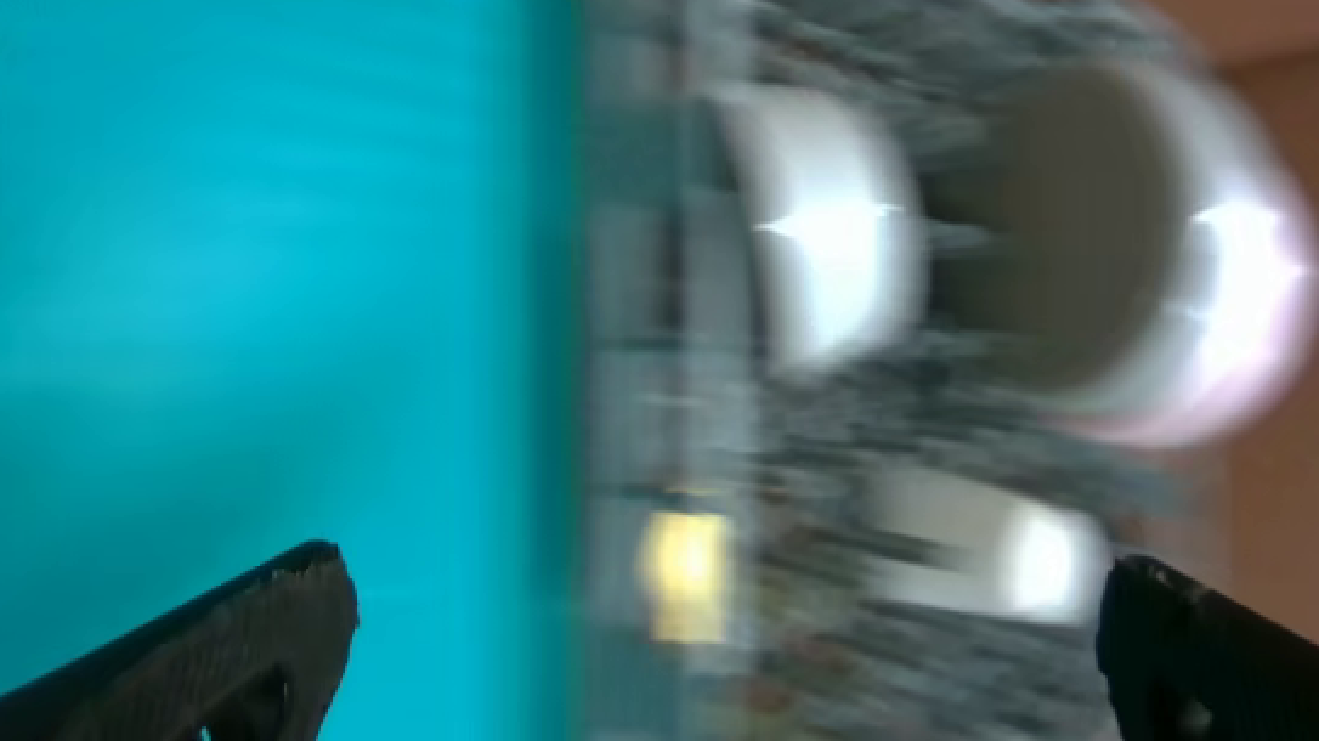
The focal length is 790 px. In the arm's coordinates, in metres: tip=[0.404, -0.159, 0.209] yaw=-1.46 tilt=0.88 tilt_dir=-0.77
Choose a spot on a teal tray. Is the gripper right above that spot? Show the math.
Teal tray: at (265, 314)
Going straight down, the gripper lands at: (269, 434)
Offset right in the image ≈ -0.003 m
Offset up in the image ≈ 0.039 m
Image right, in the arm's axes = (cos(yaw), sin(yaw)) = (cos(-1.46), sin(-1.46)) = (0.111, -0.994)
Image up, in the arm's axes = (-sin(yaw), cos(yaw)) = (0.994, 0.111)
Move = offset right · image right + offset up · image up = -0.003 · (0.111, -0.994) + 0.039 · (0.994, 0.111) = (0.038, 0.007) m
Goal = tip + move = (0.404, -0.159) + (0.038, 0.007) = (0.442, -0.152) m
Length of the move = √(0.038² + 0.007²) = 0.039 m
Lined up (within 0.02 m)? 0.039 ≥ 0.02, so no
